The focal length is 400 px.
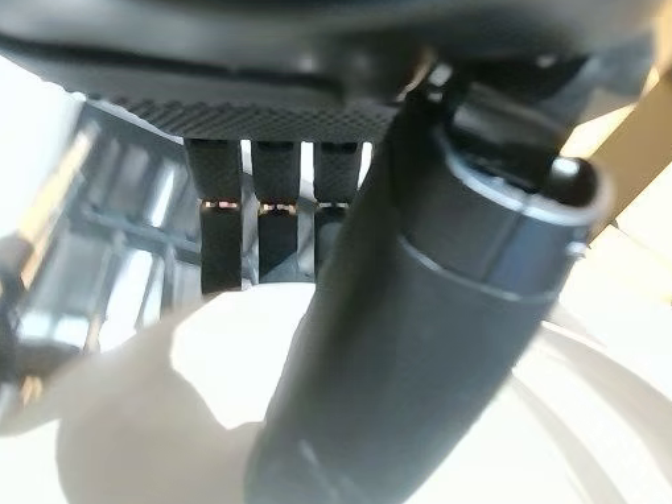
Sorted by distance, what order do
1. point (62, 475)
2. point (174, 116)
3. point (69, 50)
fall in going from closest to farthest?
point (69, 50)
point (174, 116)
point (62, 475)

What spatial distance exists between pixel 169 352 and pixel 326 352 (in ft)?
0.28

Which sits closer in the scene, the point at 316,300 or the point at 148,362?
the point at 316,300

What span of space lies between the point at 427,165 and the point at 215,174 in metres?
0.09

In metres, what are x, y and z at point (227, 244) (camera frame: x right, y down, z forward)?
(-0.036, -0.002, 0.133)

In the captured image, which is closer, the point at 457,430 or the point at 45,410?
the point at 457,430

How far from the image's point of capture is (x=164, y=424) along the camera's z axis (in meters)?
0.13

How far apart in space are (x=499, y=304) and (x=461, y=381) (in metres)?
0.01

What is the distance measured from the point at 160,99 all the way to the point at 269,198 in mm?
75

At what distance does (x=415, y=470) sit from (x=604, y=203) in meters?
0.05

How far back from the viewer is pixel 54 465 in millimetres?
113

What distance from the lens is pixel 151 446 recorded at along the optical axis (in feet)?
0.41

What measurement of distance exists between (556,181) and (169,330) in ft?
0.37

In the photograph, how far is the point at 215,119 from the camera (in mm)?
83

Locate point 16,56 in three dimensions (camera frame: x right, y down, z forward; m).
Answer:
(-0.040, -0.025, 0.051)

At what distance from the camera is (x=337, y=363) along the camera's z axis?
0.202 feet

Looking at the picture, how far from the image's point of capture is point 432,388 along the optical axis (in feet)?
0.20

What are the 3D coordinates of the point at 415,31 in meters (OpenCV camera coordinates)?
(0.009, -0.026, 0.048)

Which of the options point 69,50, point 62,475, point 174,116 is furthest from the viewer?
point 62,475

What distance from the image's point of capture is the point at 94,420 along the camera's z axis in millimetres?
120

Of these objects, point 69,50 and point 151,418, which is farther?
point 151,418

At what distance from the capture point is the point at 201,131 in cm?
8.9

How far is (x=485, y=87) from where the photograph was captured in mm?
54
